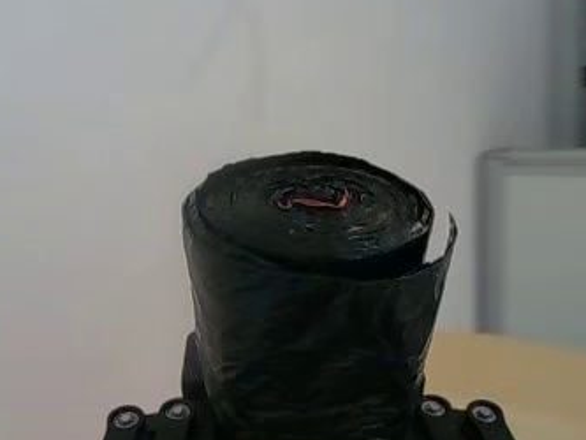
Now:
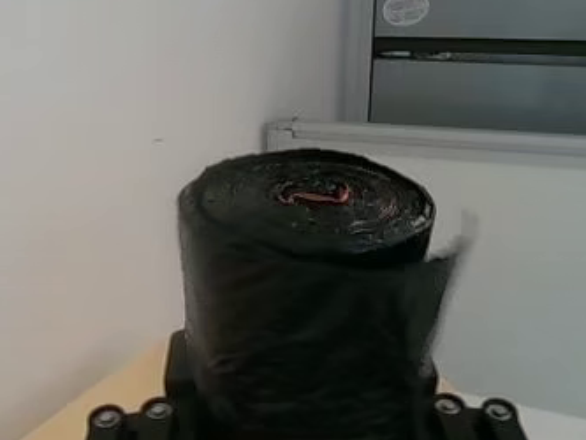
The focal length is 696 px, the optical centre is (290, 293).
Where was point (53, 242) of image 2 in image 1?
hidden
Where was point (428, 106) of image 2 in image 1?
out of view
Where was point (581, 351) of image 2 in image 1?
out of view
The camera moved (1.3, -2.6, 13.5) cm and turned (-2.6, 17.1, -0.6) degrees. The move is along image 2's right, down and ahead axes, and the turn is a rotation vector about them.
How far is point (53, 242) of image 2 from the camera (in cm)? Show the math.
In image 1: hidden, so can't triangulate
Depth ≈ 51.2 cm
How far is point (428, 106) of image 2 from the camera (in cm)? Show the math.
In image 1: out of view, so can't triangulate
Depth ≈ 102.5 cm
